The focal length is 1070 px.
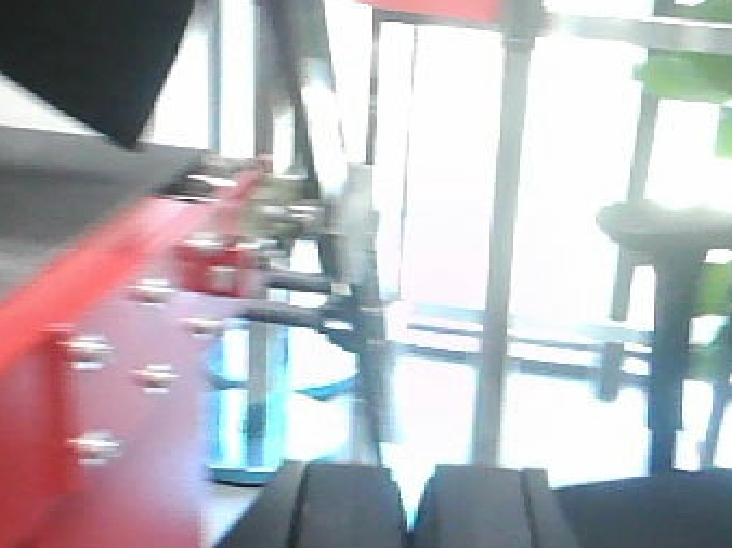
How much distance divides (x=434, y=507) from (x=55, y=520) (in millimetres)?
501

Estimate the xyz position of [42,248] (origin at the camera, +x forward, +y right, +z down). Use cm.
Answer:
(55.8, -16.8, -1.3)

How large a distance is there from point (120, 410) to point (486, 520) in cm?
49.5

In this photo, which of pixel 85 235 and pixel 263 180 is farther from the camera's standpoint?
pixel 263 180

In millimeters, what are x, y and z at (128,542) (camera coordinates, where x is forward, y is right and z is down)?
(679, -151, 172)

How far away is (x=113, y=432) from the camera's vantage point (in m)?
0.56

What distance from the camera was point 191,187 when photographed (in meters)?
0.75

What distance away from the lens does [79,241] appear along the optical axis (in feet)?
1.88

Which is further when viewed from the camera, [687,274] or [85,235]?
[687,274]

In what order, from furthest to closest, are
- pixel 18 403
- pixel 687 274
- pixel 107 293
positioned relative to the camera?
pixel 687 274 > pixel 107 293 > pixel 18 403

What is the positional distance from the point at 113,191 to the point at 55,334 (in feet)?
0.66

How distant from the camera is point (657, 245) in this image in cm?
88.6

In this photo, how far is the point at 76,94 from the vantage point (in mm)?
656

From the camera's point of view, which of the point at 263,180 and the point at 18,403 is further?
the point at 263,180

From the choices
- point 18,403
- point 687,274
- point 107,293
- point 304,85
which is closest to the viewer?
point 18,403

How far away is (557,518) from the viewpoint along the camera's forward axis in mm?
103

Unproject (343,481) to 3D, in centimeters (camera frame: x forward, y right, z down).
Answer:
(10.6, -0.2, 2.1)

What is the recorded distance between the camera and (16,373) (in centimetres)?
45.2

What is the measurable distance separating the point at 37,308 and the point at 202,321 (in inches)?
7.74

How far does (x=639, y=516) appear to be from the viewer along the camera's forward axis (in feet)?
2.95

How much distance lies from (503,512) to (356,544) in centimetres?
1.5

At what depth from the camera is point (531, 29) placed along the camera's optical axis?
1.35 metres

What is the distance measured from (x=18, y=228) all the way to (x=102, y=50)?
5.22 inches
